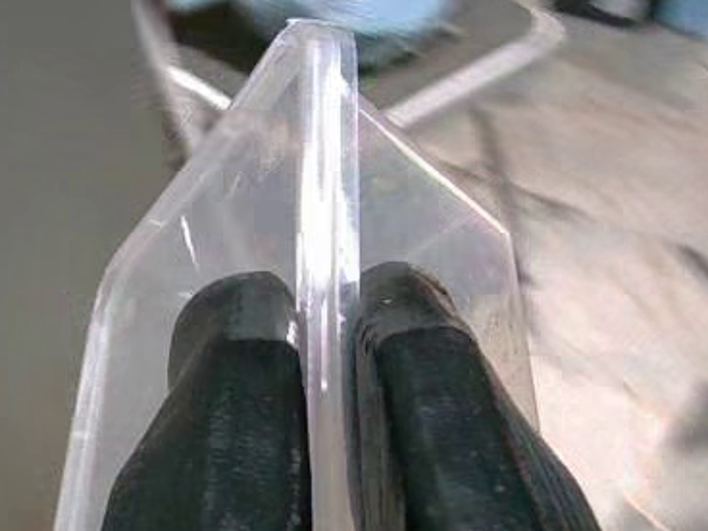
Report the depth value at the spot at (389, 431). 6.8 cm.
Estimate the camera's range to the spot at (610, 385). 104.8 cm.
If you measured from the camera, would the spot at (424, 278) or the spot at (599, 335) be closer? The spot at (424, 278).
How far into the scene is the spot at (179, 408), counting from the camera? 6.5 cm.
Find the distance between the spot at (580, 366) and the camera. 106.5 cm.
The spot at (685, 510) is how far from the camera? 94.5 cm.
